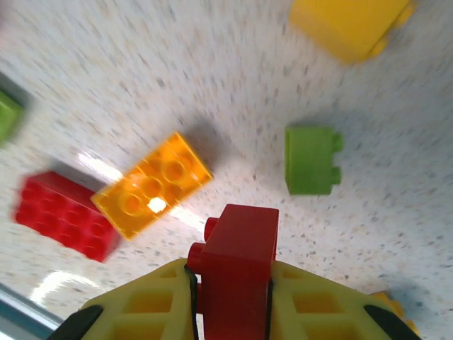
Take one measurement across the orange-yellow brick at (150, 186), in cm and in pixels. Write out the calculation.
Real size ≈ 2.9 cm
Endpoints: (135, 166), (168, 209)
Size in pixels = sqrt((168 - 135)^2 + (209 - 166)^2) = 54 px
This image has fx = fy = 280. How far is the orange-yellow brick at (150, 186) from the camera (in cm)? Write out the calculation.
Distance = focal length * real size / size in pixels = 280 * 2.9 / 54 = 15.0 cm
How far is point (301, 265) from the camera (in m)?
0.172
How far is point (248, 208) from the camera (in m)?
0.097
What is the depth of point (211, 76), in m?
0.154
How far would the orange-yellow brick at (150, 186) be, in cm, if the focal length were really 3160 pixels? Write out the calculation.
Distance = focal length * real size / size in pixels = 3160 * 2.9 / 54 = 169.7 cm
